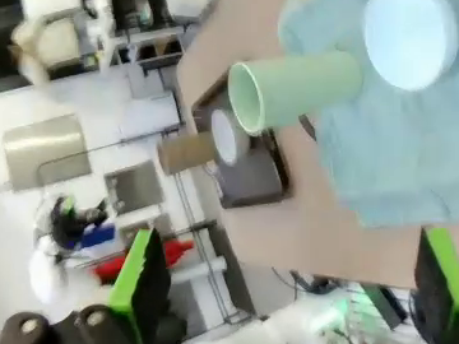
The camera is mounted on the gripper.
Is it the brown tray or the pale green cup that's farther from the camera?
The brown tray
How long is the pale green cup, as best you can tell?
About 6.7 inches
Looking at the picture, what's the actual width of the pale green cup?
About 2.9 inches
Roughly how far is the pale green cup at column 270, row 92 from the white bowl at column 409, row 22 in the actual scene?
About 6.8 inches
